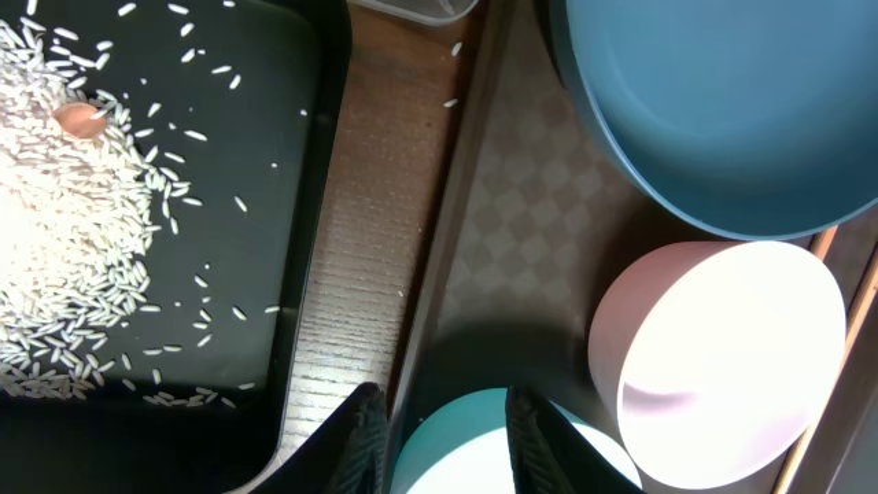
The black tray at (x=111, y=443) lies to the gripper's left.
Seen from the wrist camera, the chopstick at (x=855, y=314) is offset from the fingertips by 24.9 cm right.
Ignoring sideways offset, the black tray at (x=111, y=443) is ahead of the fingertips along the gripper's pointing direction by 5.0 cm.
Only counting the approach direction, the chopstick at (x=855, y=314) is forward of the fingertip plane by 15.1 cm.
